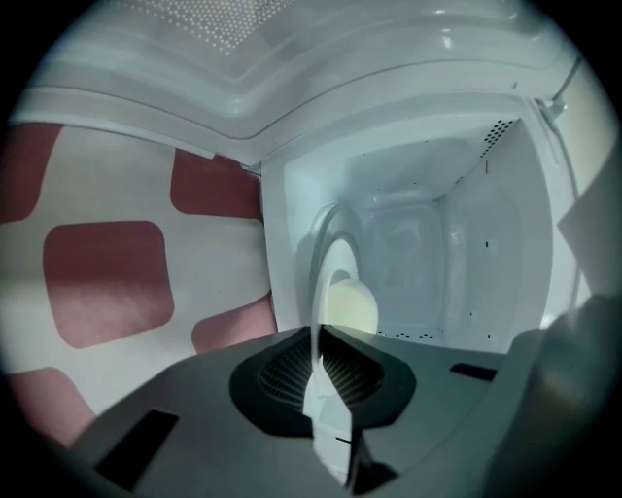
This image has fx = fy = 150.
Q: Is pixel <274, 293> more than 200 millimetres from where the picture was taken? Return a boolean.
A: false
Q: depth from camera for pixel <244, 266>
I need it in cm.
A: 12.5
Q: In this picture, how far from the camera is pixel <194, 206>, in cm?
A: 9.0
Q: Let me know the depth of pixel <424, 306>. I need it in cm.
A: 25.8
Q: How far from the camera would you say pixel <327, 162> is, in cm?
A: 11.4
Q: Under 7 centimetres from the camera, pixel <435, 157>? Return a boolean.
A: false
